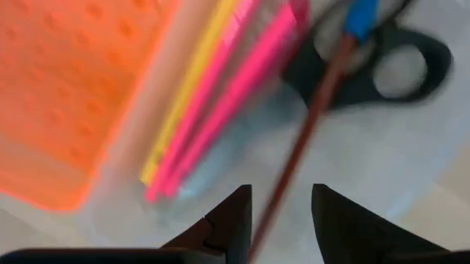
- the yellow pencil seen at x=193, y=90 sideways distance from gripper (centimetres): left: 4
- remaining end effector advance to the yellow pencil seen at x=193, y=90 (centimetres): 3
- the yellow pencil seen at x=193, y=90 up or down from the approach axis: up
